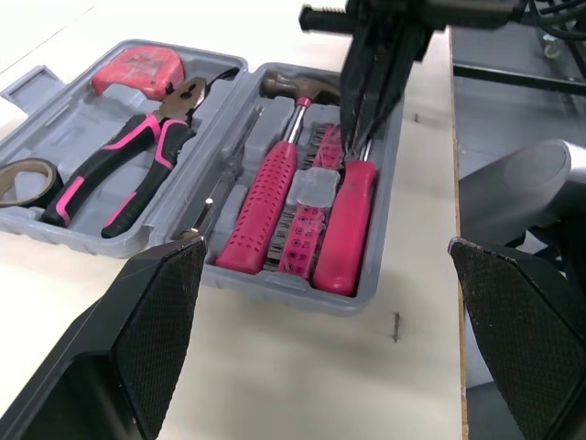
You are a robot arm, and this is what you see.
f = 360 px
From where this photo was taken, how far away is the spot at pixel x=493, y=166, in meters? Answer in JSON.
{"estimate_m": 0.400}
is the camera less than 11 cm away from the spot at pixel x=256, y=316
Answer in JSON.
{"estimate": false}
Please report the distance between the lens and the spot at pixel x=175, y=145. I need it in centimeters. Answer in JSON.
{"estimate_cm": 23.6}
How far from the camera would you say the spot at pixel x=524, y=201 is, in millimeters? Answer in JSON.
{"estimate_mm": 353}
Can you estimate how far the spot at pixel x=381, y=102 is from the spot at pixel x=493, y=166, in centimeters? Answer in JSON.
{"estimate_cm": 25.5}
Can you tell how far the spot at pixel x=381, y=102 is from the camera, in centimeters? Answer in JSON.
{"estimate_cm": 21.2}
